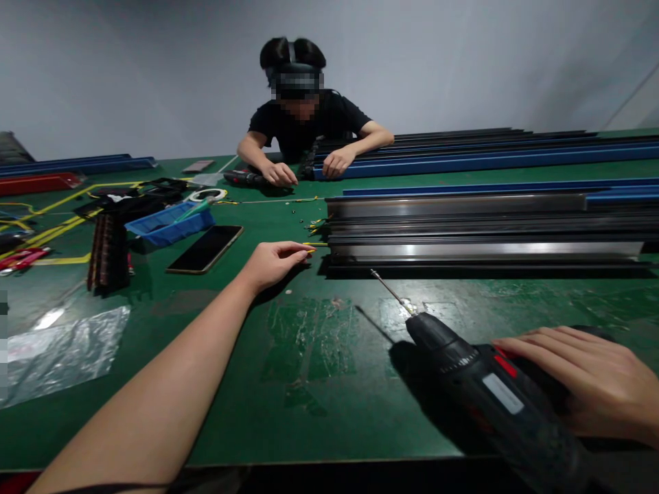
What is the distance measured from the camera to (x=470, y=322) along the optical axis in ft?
0.93

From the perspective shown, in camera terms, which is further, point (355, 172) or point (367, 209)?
point (355, 172)

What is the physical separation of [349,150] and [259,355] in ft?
2.35

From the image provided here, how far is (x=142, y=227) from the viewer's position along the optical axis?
0.50 metres

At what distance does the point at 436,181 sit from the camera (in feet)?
2.12

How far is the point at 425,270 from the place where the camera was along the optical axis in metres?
0.38

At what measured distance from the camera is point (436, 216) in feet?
1.43

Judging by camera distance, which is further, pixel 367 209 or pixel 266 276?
pixel 367 209

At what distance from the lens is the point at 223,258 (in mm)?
438

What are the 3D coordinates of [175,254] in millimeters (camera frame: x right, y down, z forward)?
(-315, 20, 468)

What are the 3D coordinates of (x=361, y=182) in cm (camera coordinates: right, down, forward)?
(10.1, -26.6, 67.3)

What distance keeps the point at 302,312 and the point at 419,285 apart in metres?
0.19

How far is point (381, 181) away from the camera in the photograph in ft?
2.18

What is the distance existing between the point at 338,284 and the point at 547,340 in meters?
0.25

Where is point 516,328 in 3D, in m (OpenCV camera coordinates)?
(0.235, 0.137, 0.270)

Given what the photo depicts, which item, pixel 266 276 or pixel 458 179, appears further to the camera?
pixel 458 179

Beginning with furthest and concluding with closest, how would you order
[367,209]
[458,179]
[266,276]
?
[458,179]
[367,209]
[266,276]

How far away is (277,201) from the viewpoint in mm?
619

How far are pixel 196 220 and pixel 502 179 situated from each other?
836 mm

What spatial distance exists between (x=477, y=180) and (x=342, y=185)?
15.90 inches

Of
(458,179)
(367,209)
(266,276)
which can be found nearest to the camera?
(266,276)

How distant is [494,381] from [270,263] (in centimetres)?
29.0

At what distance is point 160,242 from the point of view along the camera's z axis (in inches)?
18.71
